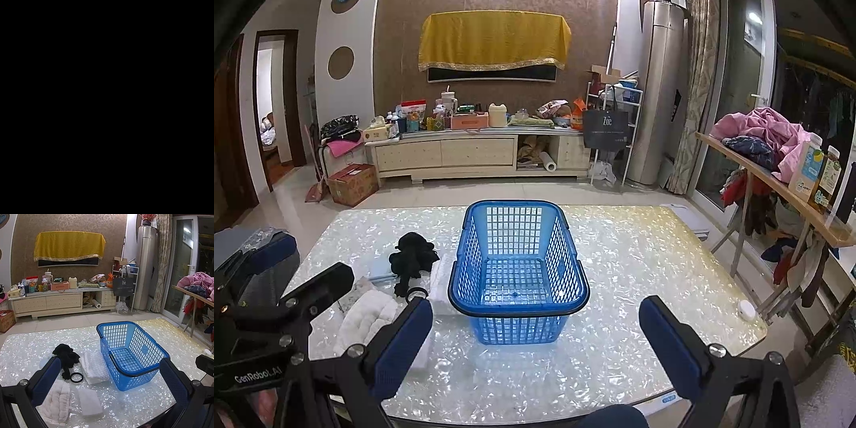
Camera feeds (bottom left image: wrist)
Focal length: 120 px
Relative to the camera, the folded white towel near column 95, row 367 sits at a depth of thirty-eight centimetres.
The image puts the table near column 145, row 401 at a depth of thirty centimetres.
In the real scene, the cabinet near column 61, row 302 and the table near column 145, row 401 are separated by one hundred sixty-four centimetres, point to point.
In this photo, of the quilted white cloth near column 55, row 401 and the crumpled black cloth near column 66, row 357, the more distant one is the crumpled black cloth.
Measured from the camera, the farther of the blue basket near column 126, row 329 and the cabinet near column 61, row 302 is the cabinet.
Measured from the camera, the farther of the spot at column 99, row 311 and the spot at column 27, row 306 is the spot at column 99, row 311.
Comparing how far the spot at column 170, row 313 and the spot at column 34, row 252 are from the camera, the farther is the spot at column 170, row 313.
The range from the camera to the spot at column 171, row 397 is thirty centimetres.
